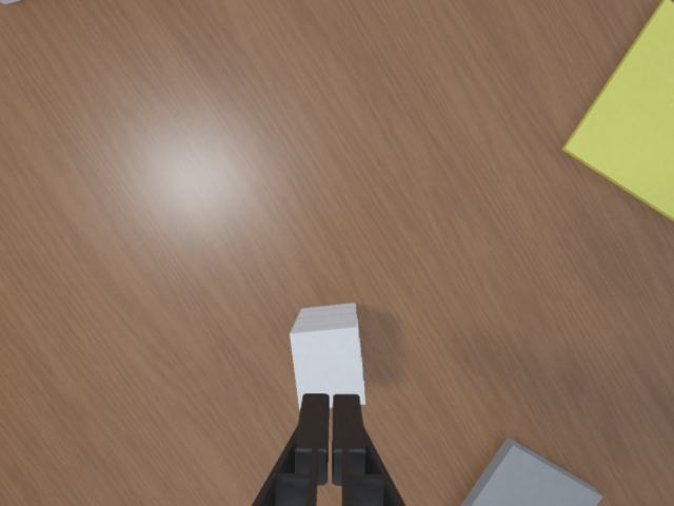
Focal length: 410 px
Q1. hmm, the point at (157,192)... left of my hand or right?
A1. left

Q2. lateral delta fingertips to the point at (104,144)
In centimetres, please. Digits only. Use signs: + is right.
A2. -13.7

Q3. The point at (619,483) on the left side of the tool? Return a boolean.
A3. false

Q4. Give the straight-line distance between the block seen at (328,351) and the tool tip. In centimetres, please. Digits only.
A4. 8.2

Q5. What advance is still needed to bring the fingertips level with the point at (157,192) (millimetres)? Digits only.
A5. 136

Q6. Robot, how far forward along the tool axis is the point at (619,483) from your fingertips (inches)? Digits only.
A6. 4.9

